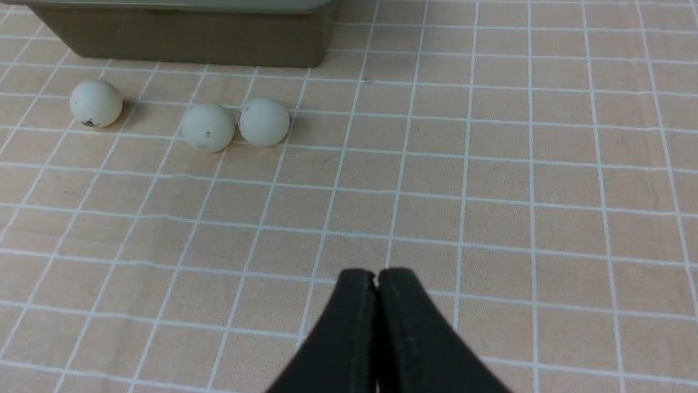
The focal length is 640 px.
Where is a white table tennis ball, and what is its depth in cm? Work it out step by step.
Position in the image: (96, 103)
Edge pixels: (96, 79), (96, 127)
Size in pixels = 127 - 79 = 48 px
Physical size ≈ 3.9 cm
Distance = focal length × physical size / size in pixels = 640 × 3.9 / 48 = 52.0 cm
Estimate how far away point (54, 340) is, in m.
0.42
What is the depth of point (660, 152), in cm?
47.1
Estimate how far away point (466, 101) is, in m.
0.53
